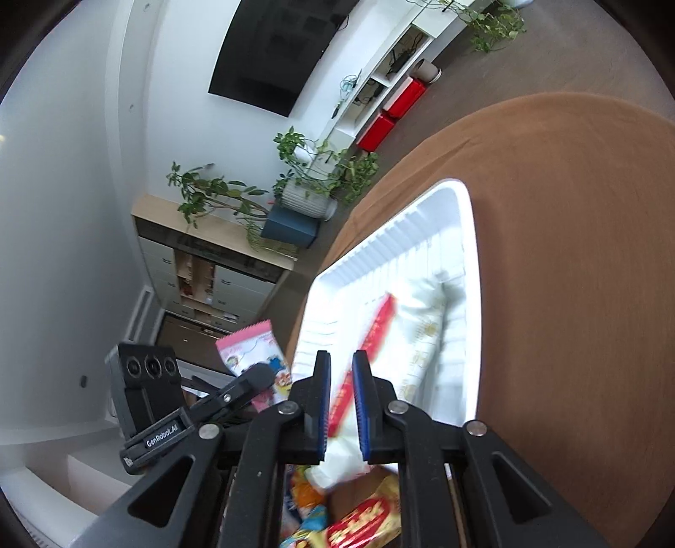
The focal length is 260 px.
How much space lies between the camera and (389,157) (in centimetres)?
150.8

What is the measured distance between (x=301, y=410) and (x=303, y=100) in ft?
7.052

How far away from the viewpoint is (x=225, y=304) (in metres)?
4.091

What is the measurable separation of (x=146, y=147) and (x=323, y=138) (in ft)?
6.401

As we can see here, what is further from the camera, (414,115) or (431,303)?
(414,115)

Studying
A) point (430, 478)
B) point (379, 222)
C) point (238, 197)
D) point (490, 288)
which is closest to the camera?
point (430, 478)

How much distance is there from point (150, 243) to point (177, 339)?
7.593ft

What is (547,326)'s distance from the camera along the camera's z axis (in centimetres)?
8.9

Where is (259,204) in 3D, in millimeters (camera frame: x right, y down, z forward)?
(-796, -887, 2403)

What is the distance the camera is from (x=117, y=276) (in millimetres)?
2796

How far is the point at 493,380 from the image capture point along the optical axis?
0.352ft

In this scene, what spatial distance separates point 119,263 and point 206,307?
6.110ft

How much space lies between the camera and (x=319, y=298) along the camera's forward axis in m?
0.345

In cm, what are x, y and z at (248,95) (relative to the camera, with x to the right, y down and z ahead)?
(-70.6, -153.3, 148.6)

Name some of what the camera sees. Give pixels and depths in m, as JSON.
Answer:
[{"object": "red-and-white packet", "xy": [422, 332], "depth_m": 0.150}]

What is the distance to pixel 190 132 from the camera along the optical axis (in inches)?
69.77

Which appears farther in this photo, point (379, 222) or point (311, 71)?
point (311, 71)

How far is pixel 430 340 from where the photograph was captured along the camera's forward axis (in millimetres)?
148
